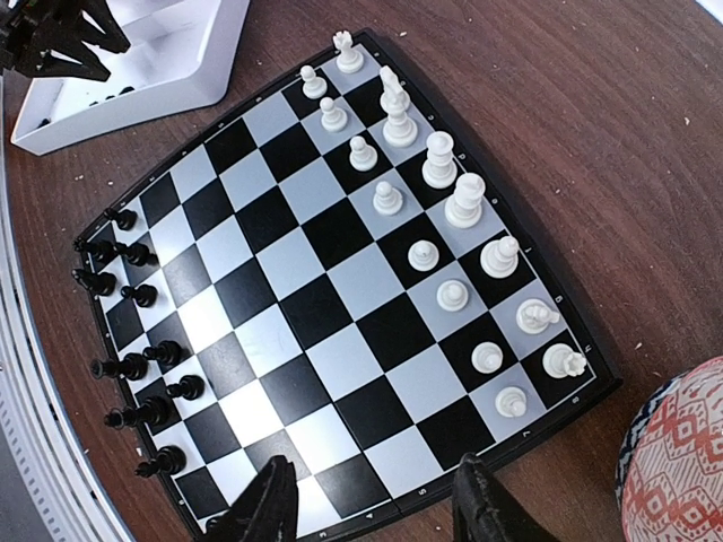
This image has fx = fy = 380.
The spot at pixel <641, 79> appears at a camera distance of 0.213 m.
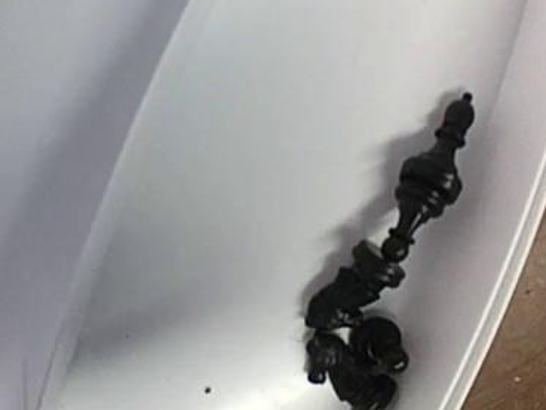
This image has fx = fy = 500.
The spot at pixel <301, 184> appears at a camera distance of 0.150 m.
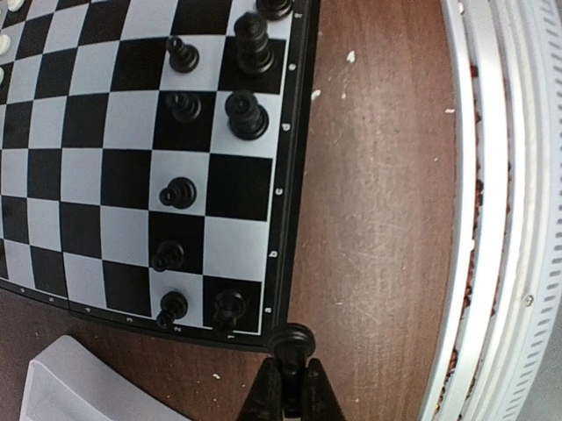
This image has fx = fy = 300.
The spot at pixel <111, 136> appears at a camera distance of 0.136 m.
